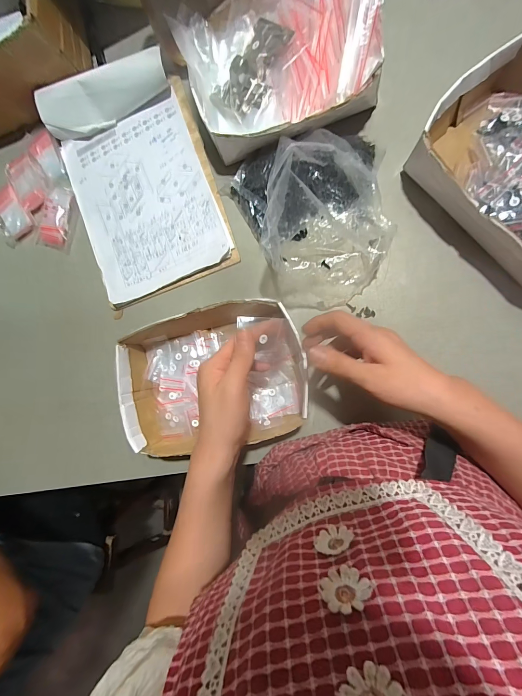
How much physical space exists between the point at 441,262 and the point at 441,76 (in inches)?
10.37

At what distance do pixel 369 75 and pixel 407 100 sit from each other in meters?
0.100

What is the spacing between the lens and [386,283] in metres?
0.430

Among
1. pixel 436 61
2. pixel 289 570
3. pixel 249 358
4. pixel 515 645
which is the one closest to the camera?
pixel 515 645

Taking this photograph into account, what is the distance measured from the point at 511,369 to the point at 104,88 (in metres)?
0.690

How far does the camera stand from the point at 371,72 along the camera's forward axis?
14.50 inches

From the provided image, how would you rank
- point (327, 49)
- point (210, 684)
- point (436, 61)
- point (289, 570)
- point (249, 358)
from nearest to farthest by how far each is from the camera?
point (210, 684)
point (289, 570)
point (249, 358)
point (327, 49)
point (436, 61)

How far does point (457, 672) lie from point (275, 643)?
0.085m

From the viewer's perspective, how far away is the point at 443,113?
1.245ft

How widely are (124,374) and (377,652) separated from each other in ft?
1.233

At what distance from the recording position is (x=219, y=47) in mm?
444

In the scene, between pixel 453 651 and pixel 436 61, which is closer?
pixel 453 651

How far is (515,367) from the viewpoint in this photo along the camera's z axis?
39.6 centimetres

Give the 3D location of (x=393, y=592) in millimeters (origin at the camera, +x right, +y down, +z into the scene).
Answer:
(71, 131, 165)

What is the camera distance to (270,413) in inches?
16.99

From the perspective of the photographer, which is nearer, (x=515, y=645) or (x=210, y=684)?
(x=515, y=645)

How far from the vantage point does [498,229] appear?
34.9 cm

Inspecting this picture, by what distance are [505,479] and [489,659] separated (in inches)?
8.07

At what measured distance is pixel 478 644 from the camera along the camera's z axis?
14.3cm

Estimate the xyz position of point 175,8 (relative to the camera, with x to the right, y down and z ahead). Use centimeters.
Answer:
(-10.9, -43.4, 39.5)

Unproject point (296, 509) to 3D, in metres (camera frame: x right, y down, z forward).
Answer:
(0.028, 0.128, 0.245)

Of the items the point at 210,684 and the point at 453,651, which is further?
the point at 210,684

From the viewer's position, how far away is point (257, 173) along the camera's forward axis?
17.18 inches
